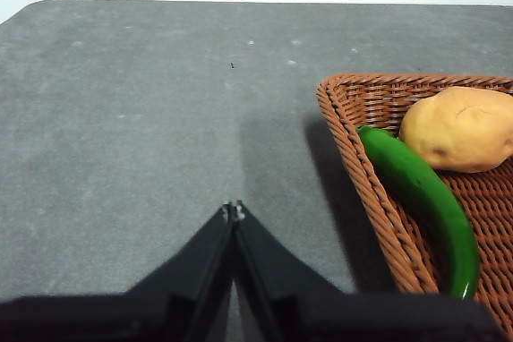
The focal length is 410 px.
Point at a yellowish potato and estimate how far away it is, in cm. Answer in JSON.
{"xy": [457, 128], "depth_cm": 28.3}
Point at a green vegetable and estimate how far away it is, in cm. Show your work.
Location: (414, 183)
Opposite edges: (411, 214), (451, 192)
Span in pixels = √((451 − 411)² + (214 − 192)²) = 46 px
Actual span ≈ 2.9 cm
Depth = focal length × actual span / span in pixels = 410 × 2.9 / 46 = 25.8 cm
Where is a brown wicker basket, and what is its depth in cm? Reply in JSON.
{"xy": [353, 99], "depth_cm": 34.6}
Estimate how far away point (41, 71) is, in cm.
47.0
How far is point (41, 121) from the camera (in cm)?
38.6
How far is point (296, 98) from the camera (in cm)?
43.8
